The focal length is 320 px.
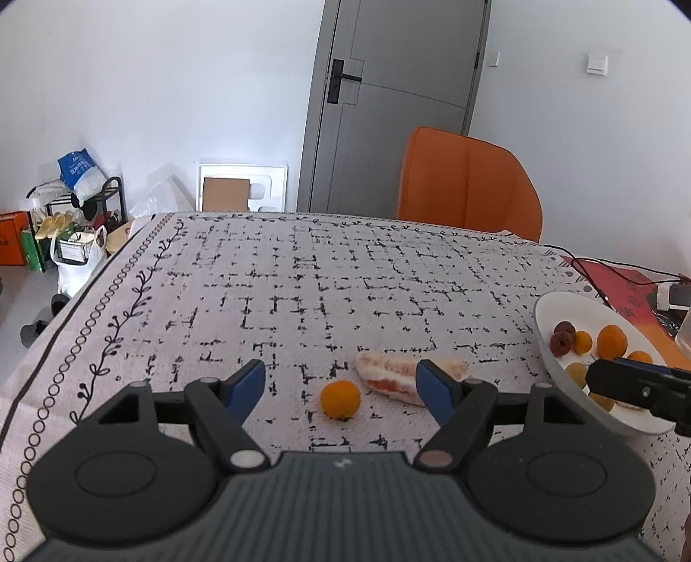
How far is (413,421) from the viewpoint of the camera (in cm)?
19.2

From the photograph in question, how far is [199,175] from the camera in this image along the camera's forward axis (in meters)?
1.446

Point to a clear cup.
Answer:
[685,333]

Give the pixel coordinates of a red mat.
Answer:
(622, 281)

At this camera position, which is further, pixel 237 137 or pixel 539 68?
pixel 237 137

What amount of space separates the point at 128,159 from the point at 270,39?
37.66 inches

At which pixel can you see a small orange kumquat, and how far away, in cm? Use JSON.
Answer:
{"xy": [340, 398], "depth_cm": 18.2}

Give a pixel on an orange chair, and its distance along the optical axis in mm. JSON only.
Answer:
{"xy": [469, 184], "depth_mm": 767}

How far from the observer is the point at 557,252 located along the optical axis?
543mm

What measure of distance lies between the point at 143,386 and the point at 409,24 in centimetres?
179.2

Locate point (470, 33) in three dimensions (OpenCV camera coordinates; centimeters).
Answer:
(69.4, -137.6, 122.2)

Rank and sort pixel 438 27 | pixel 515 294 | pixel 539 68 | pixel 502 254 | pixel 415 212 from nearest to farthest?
1. pixel 515 294
2. pixel 502 254
3. pixel 415 212
4. pixel 539 68
5. pixel 438 27

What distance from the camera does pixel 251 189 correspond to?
5.064 ft

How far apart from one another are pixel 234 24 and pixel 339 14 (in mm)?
502

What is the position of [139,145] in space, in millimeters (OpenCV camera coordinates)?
(-1058, -743, 1309)

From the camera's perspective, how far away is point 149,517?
3.7 cm

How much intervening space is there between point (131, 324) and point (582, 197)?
125.1cm

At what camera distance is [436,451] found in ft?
0.202

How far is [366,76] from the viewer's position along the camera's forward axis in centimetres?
132.4

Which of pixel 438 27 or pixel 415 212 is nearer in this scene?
pixel 415 212

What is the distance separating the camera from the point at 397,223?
1.585 ft
